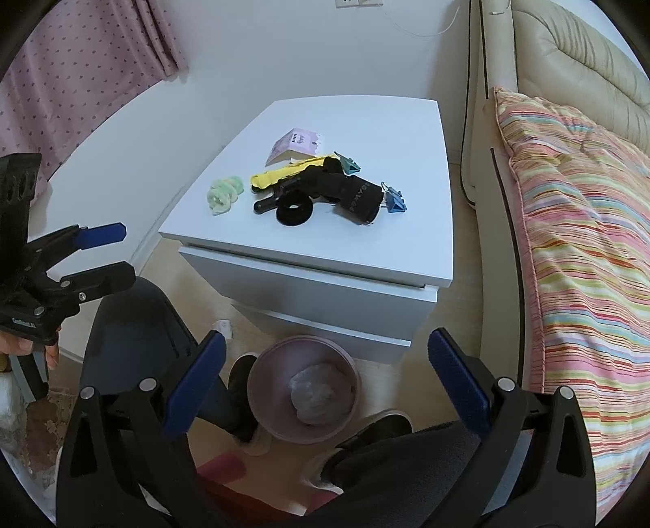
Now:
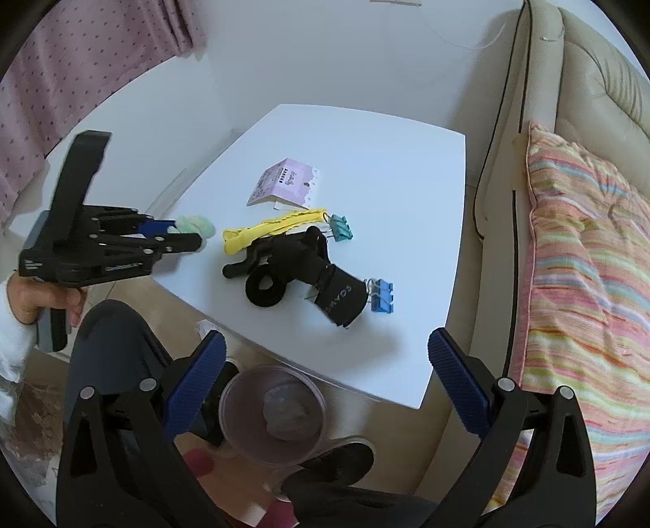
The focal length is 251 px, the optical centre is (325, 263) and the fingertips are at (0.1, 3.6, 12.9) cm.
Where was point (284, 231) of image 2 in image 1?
[303, 169]
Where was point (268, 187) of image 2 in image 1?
[283, 147]
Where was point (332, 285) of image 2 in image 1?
[353, 187]
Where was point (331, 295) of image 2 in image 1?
[354, 192]
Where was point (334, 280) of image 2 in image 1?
[354, 184]
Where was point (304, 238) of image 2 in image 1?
[322, 165]
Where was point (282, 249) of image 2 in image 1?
[307, 173]
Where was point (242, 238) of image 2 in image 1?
[270, 176]
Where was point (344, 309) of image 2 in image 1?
[366, 202]
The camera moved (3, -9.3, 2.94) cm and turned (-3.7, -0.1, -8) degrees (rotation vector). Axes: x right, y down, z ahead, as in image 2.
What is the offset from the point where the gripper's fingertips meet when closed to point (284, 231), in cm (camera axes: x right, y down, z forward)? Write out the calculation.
Same point in image 1: (303, 169)
Lens distortion: small
Without the rotation = (303, 169) rotated by (3.7, 0.1, 8) degrees = (318, 148)
Shift in y = 148 − 231 = -83 px
Pixels from centre = 148 − 263 = -115 px
Depth = (focal length × move down − pixels from centre × move ahead) / shift = (251 × (-9.3) − (-115) × 2.94) / (-83) = (-2334.3 − (-338.1)) / (-83) = -1996.2 / (-83) = 24.1 cm
Right of the camera = (x − centre x) × depth / focal length = (284 − 325) × 24.1 / 251 = -3.9 cm
Down from the camera = (y − centre y) × depth / focal length = (231 − 263) × 24.1 / 251 = -3.1 cm
Offset = (right, down, depth) − fingertips = (-3.9, -3.1, 24.1) − (0.1, 3.6, 12.9) = (-4.0, -6.7, 11.2) cm
Between the fingers? no
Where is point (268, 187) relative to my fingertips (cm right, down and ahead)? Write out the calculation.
Same point in image 1: (283, 147)
Lens distortion: too large to triangulate
Estimated depth ≈ 25.5 cm
Right of the camera ≈ -6.1 cm
Down from the camera ≈ -8.2 cm
Offset = (right, down, depth) − fingertips = (-6.1, -8.2, 25.5) − (0.1, 3.6, 12.9) = (-6.2, -11.8, 12.6) cm
Between the fingers? no
